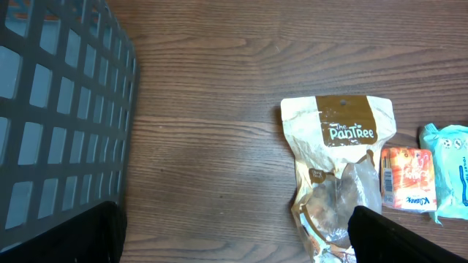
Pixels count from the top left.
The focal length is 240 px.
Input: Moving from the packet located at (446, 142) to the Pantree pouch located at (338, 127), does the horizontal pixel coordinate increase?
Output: no
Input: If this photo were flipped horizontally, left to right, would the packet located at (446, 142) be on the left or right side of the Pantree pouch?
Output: left
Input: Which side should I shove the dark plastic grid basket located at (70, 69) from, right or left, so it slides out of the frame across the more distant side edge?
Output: left
